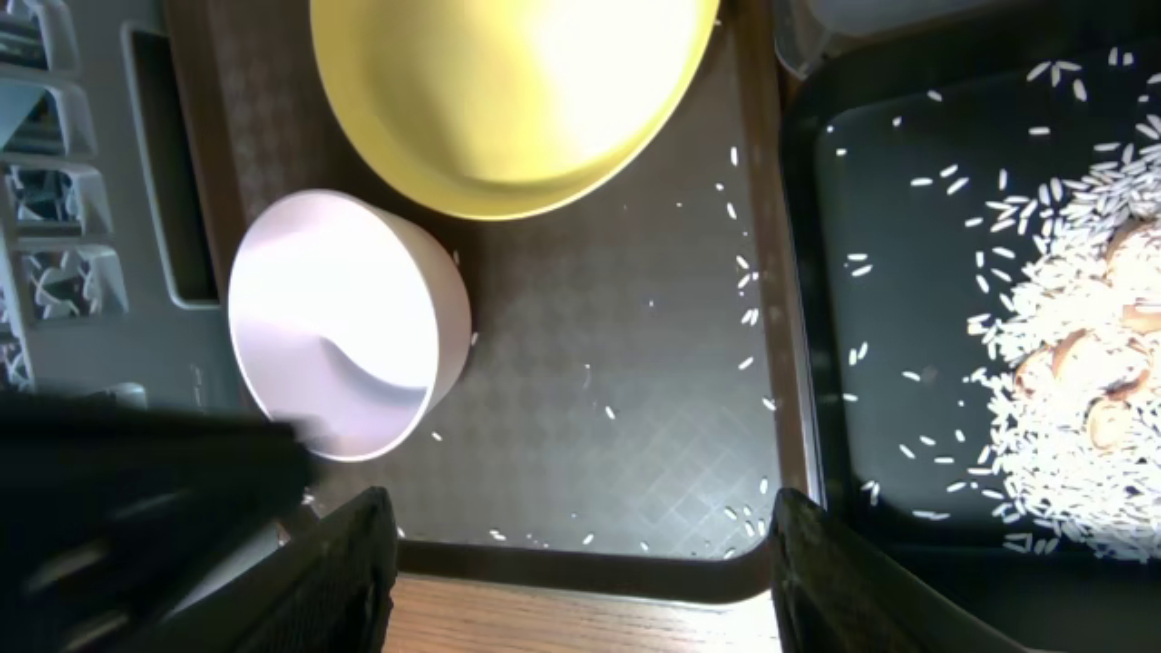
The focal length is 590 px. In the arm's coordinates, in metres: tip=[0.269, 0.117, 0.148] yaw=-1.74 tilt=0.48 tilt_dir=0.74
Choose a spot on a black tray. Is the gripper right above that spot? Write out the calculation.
Black tray: pixel (1071, 601)
Where the gripper would land: (723, 360)
Error right in the image ≈ 0.119 m
Error up in the image ≈ -0.072 m
Image right, in the arm's axes = (cos(yaw), sin(yaw)) = (cos(-1.74), sin(-1.74)) = (-0.168, -0.986)
Image up, in the arm's axes = (-sin(yaw), cos(yaw)) = (0.986, -0.168)
Move = error right * image right + error up * image up = 0.119 * (-0.168, -0.986) + (-0.072) * (0.986, -0.168) = (-0.091, -0.105) m
Target = tip + move = (0.269, 0.117) + (-0.091, -0.105) = (0.178, 0.012) m
Length of the move = sqrt((-0.091)^2 + (-0.105)^2) = 0.139 m
Lined up (within 0.02 m)? 0.139 >= 0.02, so no
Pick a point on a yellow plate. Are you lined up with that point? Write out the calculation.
Yellow plate: pixel (505, 98)
Where the gripper would land: (723, 360)
Error right in the image ≈ -0.097 m
Error up in the image ≈ 0.108 m
Image right, in the arm's axes = (cos(yaw), sin(yaw)) = (cos(-1.74), sin(-1.74)) = (-0.168, -0.986)
Image up, in the arm's axes = (-sin(yaw), cos(yaw)) = (0.986, -0.168)
Move = error right * image right + error up * image up = -0.097 * (-0.168, -0.986) + 0.108 * (0.986, -0.168) = (0.123, 0.077) m
Target = tip + move = (0.269, 0.117) + (0.123, 0.077) = (0.392, 0.194) m
Length of the move = sqrt(0.123^2 + 0.077^2) = 0.145 m
Lined up (within 0.02 m)? 0.145 >= 0.02, so no
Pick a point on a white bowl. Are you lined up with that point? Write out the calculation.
White bowl: pixel (349, 296)
Where the gripper would land: (723, 360)
Error right in the image ≈ -0.184 m
Error up in the image ≈ 0.019 m
Image right, in the arm's axes = (cos(yaw), sin(yaw)) = (cos(-1.74), sin(-1.74)) = (-0.168, -0.986)
Image up, in the arm's axes = (-sin(yaw), cos(yaw)) = (0.986, -0.168)
Move = error right * image right + error up * image up = -0.184 * (-0.168, -0.986) + 0.019 * (0.986, -0.168) = (0.050, 0.178) m
Target = tip + move = (0.269, 0.117) + (0.050, 0.178) = (0.319, 0.295) m
Length of the move = sqrt(0.050^2 + 0.178^2) = 0.185 m
Lined up (within 0.02 m)? 0.185 >= 0.02, so no
